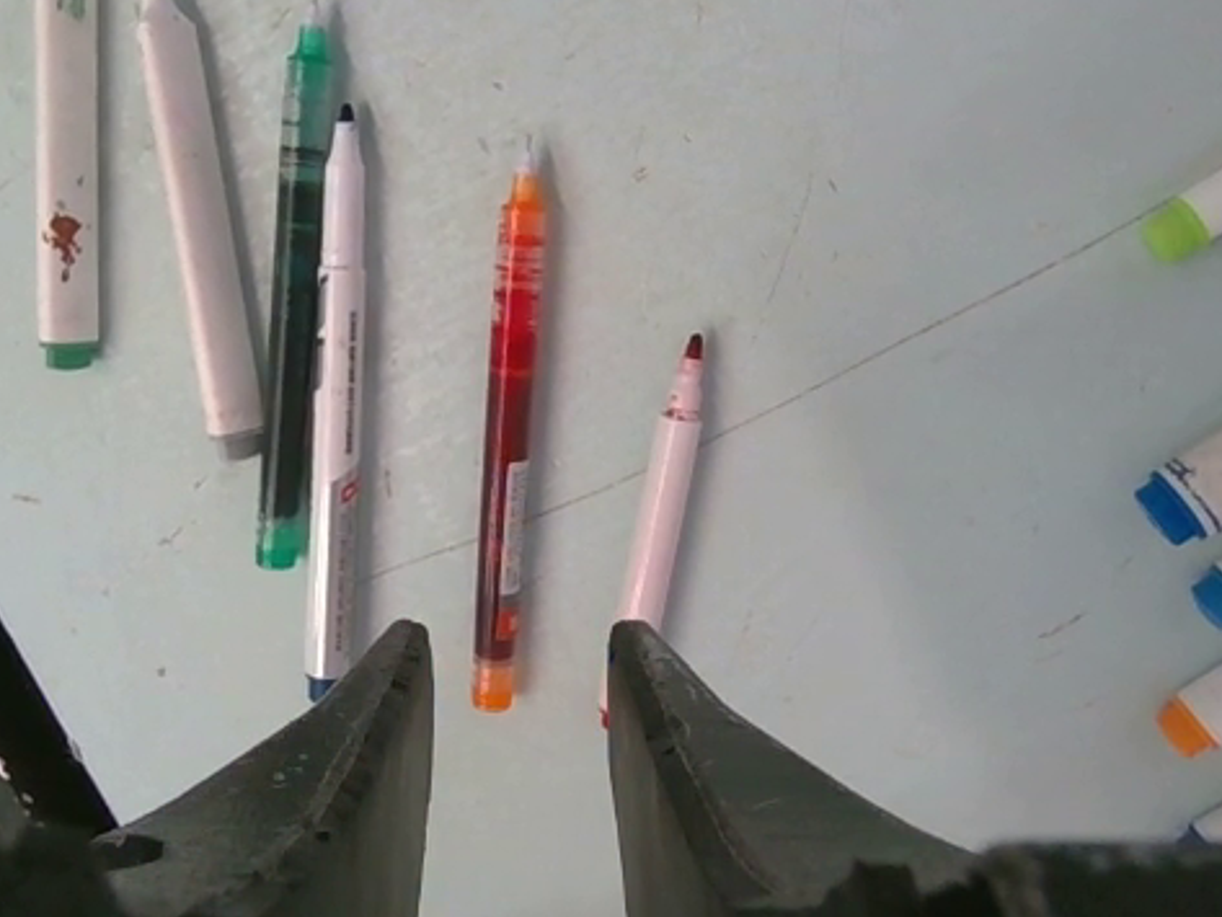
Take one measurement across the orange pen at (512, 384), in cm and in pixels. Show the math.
Actual size ≈ 12.2 cm
Opposite edges: (491, 711), (528, 144)
Size in pixels = √((528 - 491)² + (711 - 144)²) = 568 px
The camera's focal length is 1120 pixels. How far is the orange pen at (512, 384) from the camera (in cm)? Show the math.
Depth = focal length × actual size / size in pixels = 1120 × 12.2 / 568 = 24.1 cm
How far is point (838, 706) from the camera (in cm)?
24.0
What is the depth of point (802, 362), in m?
0.22
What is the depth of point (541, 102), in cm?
22.2
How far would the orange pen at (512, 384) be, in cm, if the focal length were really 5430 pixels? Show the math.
Depth = focal length × actual size / size in pixels = 5430 × 12.2 / 568 = 116.6 cm
